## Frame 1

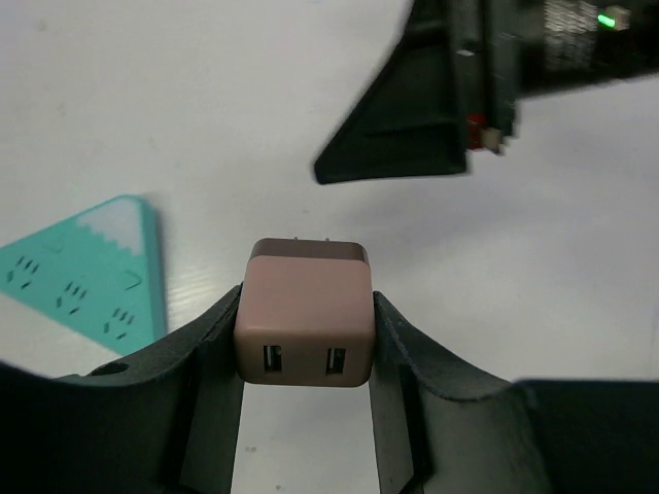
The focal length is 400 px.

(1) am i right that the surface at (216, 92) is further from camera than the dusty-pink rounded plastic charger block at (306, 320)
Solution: Yes.
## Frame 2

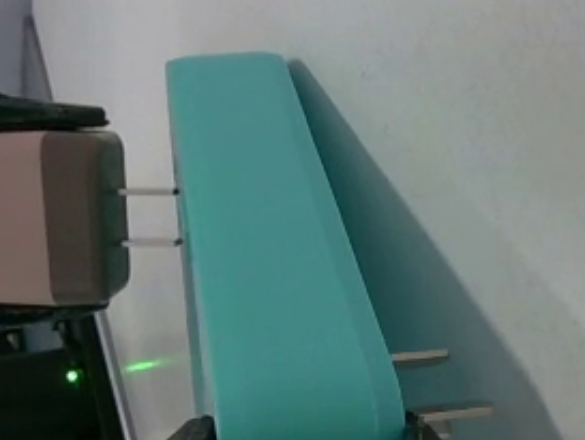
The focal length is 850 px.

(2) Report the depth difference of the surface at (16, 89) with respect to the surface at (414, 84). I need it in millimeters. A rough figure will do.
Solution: The surface at (16, 89) is more remote from the camera than the surface at (414, 84) by 546 millimeters.
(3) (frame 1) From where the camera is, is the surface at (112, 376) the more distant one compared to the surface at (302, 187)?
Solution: No.
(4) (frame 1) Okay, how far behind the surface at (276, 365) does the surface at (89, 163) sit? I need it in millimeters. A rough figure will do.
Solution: With the surface at (276, 365) set to zero depth, the surface at (89, 163) sits at 254 millimeters.
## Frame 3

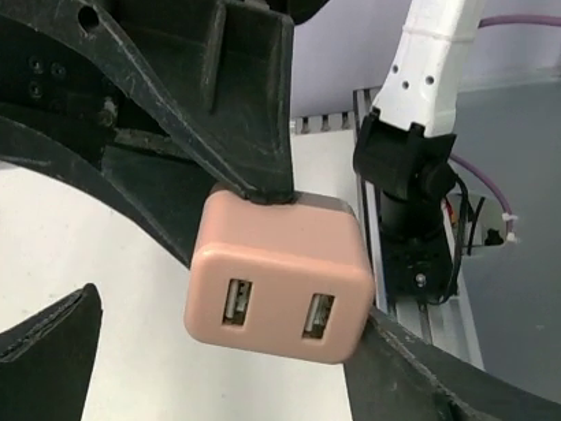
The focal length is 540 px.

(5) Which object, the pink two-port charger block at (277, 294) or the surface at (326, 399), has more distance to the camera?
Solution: Between the pink two-port charger block at (277, 294) and the surface at (326, 399), the greater distance from the camera belongs to the surface at (326, 399).
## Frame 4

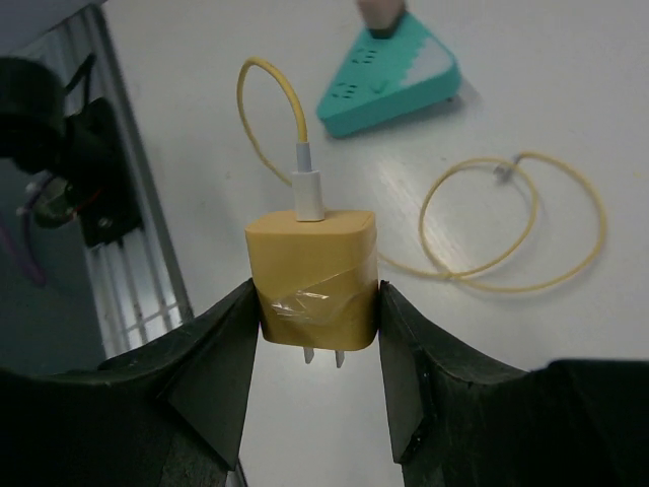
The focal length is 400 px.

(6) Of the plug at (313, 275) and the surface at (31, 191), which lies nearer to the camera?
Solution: Of the two, the plug at (313, 275) and the surface at (31, 191), the one nearest the camera is the plug at (313, 275).
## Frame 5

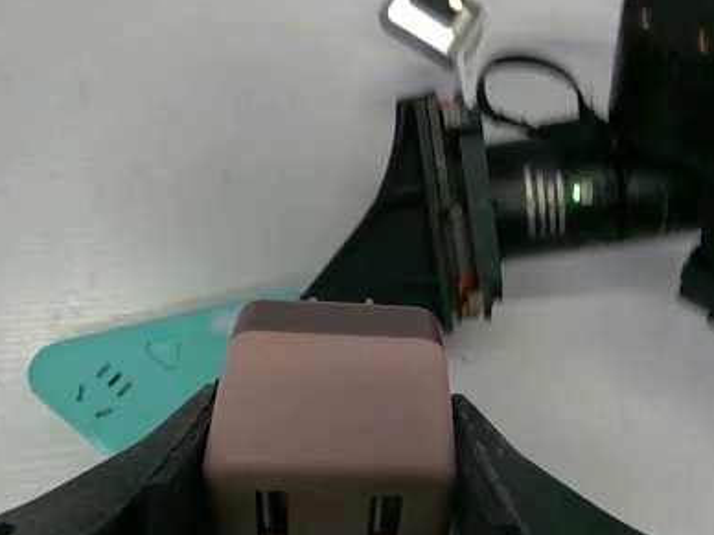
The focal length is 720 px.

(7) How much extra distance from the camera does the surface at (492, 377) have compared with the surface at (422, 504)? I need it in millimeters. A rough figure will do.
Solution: In this image, the surface at (492, 377) is behind the surface at (422, 504) by roughly 296 millimeters.
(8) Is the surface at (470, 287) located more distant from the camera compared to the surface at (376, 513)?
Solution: Yes.
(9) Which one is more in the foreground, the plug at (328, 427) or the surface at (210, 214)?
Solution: From the camera's viewpoint, the closer of the plug at (328, 427) and the surface at (210, 214) is the plug at (328, 427).
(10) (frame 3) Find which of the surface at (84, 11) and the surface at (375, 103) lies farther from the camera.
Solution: Of the surface at (84, 11) and the surface at (375, 103), the more distant from the viewpoint is the surface at (375, 103).
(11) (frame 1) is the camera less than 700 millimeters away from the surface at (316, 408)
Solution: Yes.
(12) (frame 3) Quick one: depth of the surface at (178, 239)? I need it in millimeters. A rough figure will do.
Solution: The distance between the camera and the surface at (178, 239) comes out to 156 millimeters.
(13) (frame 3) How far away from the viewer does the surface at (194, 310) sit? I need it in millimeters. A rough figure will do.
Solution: Seen from the camera, the surface at (194, 310) lies at a depth of 121 millimeters.
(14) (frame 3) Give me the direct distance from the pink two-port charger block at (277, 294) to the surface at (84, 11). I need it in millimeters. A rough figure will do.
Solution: The distance of the pink two-port charger block at (277, 294) from the surface at (84, 11) is about 101 millimeters.
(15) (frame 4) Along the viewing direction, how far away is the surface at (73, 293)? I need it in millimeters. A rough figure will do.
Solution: Relative to the camera, the surface at (73, 293) sits at a depth of 434 millimeters.
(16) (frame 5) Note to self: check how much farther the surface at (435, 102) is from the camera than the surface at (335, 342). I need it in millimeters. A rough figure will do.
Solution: The front-to-back separation from the surface at (335, 342) back to the surface at (435, 102) is 173 millimeters.
